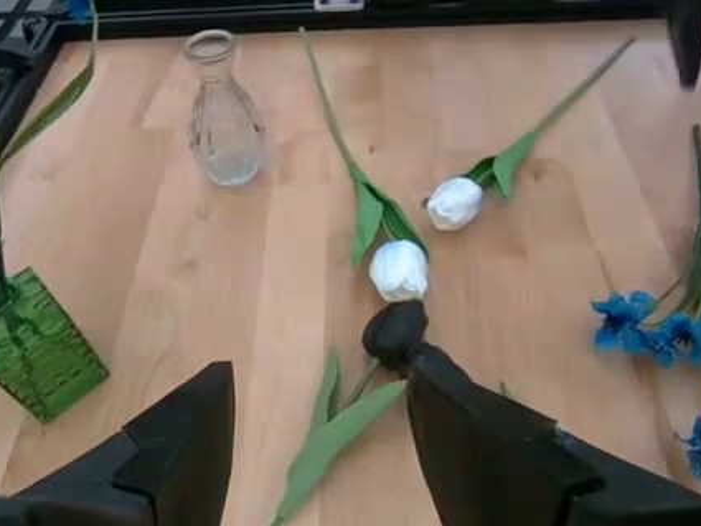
1. Seen from the camera, which direction should I sweep my arm to get from the stem at pixel 276,525 over to the green vase at pixel 33,353: right or left? Return JSON.
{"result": "left"}
2. Counting the stem at pixel 276,525 and the white tulip at pixel 399,261, how many lie further left in the image than the white tulip at pixel 399,261: one or none? Return JSON.
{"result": "one"}
3. Which side edge of the image does the green vase at pixel 33,353 manage to be nearer to than the white tulip at pixel 399,261, right or left? Return JSON.
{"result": "left"}
